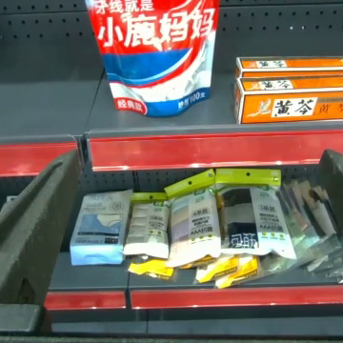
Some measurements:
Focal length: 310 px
**Question:** From the camera, how far is the red-blue pouch @ (153, 52)? (Unit: millimetres)
**Answer:** 345 millimetres

**Question:** Which is nearer to us in this shot, point (126, 180) or point (214, 79)?
**Answer:** Point (214, 79)

**Question:** does point (39, 29) sit further than 1000 millimetres away from the lens
**Answer:** No

**Question:** Which of these two is further from the camera: point (185, 33), point (301, 194)?
**Answer:** Point (301, 194)

**Question:** How far is point (214, 79) away from point (185, 33)? (Unit: millimetres)
**Answer:** 123 millimetres

**Question:** From the camera, how far is point (235, 190)? (Unit: millimetres)
**Answer:** 753 millimetres

**Question:** What's the camera's distance to point (240, 204)? (Unit: millimetres)
**Answer:** 718 millimetres

